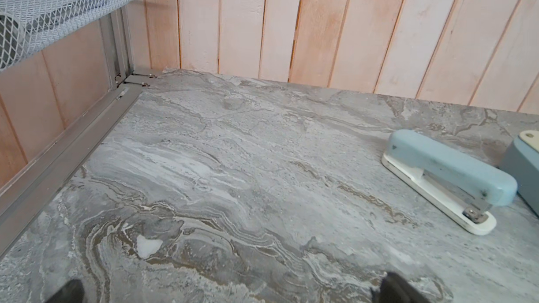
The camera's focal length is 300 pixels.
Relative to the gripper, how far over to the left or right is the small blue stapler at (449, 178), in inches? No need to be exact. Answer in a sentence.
Measured sideways from the fingers, the position of the small blue stapler at (449, 178) is 7 in to the right.
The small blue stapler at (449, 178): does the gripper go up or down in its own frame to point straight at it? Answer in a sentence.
In gripper coordinates, pointing straight at the small blue stapler at (449, 178) requires the gripper to move down.
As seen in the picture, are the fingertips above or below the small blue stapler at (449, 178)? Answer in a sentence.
In the picture, the fingertips are below the small blue stapler at (449, 178).
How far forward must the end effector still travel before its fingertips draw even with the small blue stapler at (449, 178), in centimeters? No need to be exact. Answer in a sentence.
Along the tool axis, the small blue stapler at (449, 178) sits beyond the tool tip by 15 cm.
